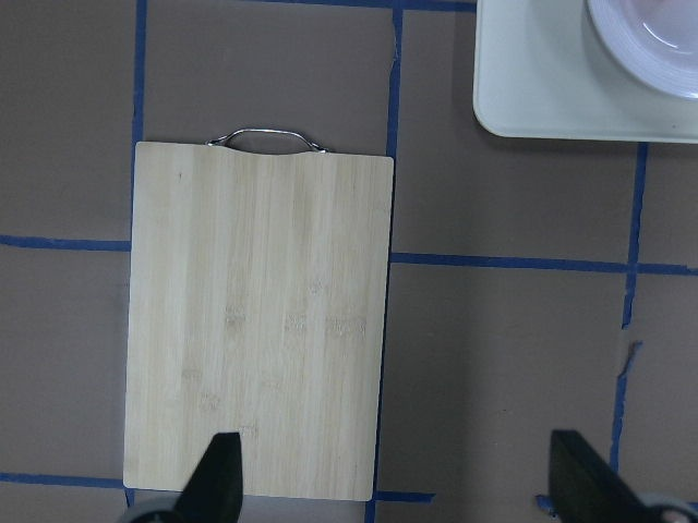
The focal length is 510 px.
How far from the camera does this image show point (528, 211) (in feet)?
1.601

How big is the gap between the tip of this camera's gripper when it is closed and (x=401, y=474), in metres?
0.378

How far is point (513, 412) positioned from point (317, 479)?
203 millimetres

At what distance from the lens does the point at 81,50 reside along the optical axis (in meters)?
0.478

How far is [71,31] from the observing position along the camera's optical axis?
477 mm

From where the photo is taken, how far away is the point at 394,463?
0.504 metres

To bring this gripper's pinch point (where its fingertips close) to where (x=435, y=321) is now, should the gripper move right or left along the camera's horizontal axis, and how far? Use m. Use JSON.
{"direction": "right", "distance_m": 0.070}

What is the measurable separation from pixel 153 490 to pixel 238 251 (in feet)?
0.839

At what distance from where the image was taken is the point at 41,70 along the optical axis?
479mm

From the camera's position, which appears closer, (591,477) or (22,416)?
(591,477)

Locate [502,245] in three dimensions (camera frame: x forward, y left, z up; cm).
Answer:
(49.0, -14.6, 1.7)

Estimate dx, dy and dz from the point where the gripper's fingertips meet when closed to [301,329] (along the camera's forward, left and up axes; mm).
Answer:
(326, 61, -6)

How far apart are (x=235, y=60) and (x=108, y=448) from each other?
0.399 metres

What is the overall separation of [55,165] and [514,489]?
551 millimetres

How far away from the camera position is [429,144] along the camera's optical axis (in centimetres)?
48.5

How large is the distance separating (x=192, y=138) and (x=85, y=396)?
0.274 m

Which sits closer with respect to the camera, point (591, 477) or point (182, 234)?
point (591, 477)

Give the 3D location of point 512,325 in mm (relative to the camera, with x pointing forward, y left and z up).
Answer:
(495, -156, -60)

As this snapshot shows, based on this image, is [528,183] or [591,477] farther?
[528,183]

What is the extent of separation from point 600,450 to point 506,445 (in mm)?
93

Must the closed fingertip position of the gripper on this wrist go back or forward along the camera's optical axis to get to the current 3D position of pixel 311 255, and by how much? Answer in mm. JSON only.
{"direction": "forward", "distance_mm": 322}

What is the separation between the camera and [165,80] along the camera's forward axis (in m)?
0.480

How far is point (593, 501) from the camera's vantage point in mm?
119

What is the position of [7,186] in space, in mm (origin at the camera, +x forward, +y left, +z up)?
(486, 332, 74)

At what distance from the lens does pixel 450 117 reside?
0.483 m
